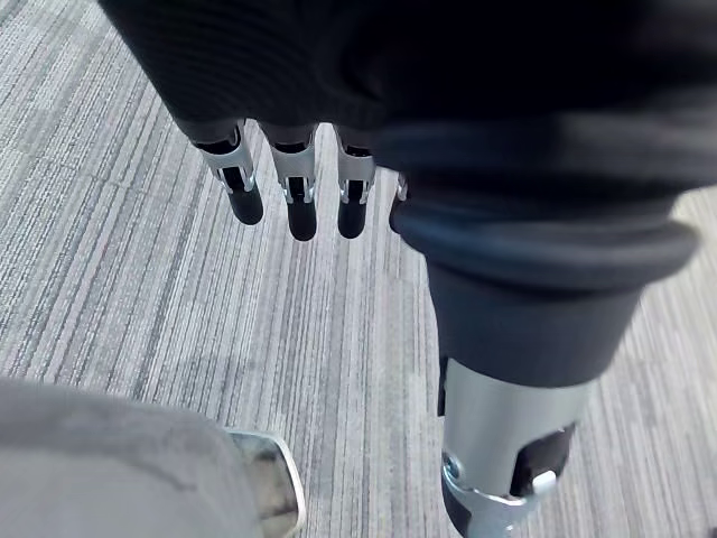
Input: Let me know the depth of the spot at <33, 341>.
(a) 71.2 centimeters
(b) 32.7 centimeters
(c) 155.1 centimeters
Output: b
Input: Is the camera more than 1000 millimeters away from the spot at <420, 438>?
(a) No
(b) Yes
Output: a
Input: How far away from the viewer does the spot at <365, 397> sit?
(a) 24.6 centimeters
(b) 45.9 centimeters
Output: b
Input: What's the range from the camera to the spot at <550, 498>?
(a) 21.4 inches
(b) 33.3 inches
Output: a
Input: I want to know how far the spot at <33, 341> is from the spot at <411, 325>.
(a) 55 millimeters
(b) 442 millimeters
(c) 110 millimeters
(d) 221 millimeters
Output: b
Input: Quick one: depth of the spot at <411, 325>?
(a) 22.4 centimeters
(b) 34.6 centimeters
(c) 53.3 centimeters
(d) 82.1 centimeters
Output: c
